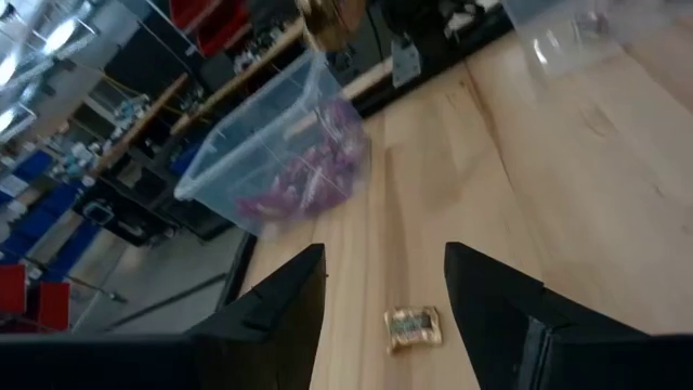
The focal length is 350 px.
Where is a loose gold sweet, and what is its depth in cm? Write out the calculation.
Position in the image: (414, 327)
Edges: (388, 331), (438, 322)
Size in the image = sqrt((438 - 388)^2 + (331 - 322)^2) = 51 px
Real size: about 4.3 cm
Distance from the camera = focal length * real size / size in the image = 350 * 4.3 / 51 = 29.5 cm
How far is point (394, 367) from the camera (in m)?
0.281
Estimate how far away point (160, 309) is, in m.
2.767
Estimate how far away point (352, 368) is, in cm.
30.6
